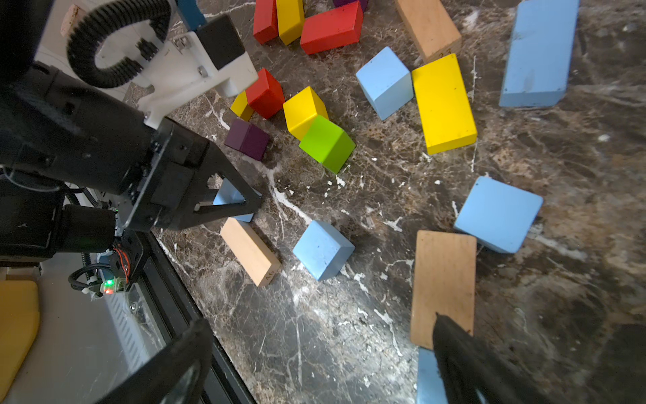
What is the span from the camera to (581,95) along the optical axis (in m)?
0.14

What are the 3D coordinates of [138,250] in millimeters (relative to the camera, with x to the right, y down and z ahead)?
(-257, 66, 317)

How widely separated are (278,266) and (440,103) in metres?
0.18

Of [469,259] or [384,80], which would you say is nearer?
[469,259]

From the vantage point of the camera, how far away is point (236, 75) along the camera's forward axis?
0.17m

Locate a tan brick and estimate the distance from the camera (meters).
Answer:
(250, 251), 0.215 meters

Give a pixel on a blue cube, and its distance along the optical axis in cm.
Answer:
(323, 250), 16.2 cm

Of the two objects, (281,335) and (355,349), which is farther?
(281,335)

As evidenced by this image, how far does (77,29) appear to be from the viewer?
0.336 feet

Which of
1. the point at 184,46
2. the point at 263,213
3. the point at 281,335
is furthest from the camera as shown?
the point at 263,213

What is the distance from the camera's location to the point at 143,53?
5.31 inches

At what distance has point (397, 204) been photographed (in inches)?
6.83

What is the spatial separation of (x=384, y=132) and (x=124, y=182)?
0.19 metres

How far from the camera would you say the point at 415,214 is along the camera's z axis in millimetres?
166

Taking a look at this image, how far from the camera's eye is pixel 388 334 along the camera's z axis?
0.525 feet

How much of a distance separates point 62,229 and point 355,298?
39.4cm

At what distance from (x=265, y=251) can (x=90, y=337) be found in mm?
365

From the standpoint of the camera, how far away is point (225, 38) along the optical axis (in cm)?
15.5

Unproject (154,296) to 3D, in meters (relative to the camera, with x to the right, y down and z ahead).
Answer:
(-0.221, 0.119, 0.298)
